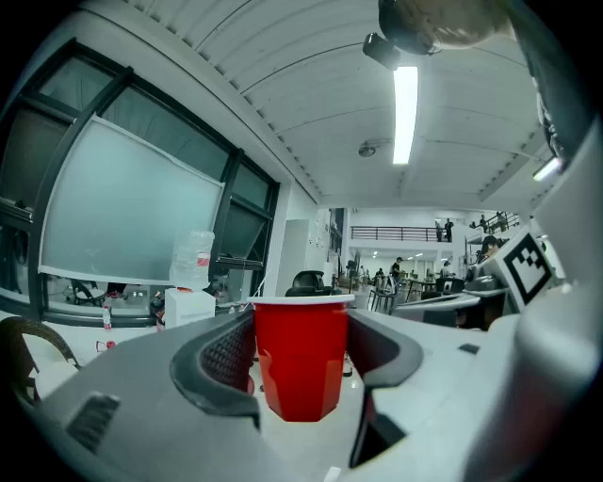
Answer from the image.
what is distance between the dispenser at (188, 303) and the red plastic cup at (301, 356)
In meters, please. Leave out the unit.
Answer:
1.0
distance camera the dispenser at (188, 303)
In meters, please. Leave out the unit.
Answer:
0.7
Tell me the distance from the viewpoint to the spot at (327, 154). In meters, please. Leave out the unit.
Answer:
2.0
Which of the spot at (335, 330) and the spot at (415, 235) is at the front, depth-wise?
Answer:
spot at (335, 330)
